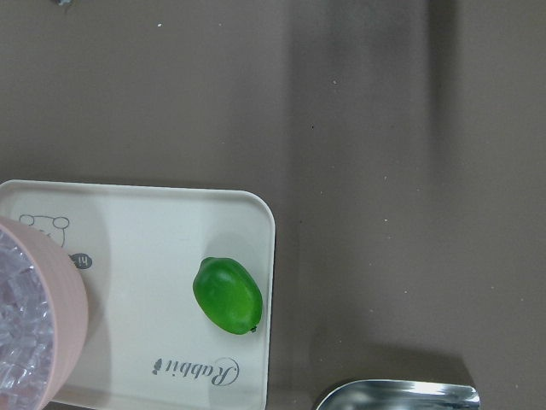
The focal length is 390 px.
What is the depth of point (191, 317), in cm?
38.0
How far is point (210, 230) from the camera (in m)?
0.376
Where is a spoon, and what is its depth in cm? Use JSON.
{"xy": [363, 395], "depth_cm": 32.0}
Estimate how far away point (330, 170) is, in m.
0.356
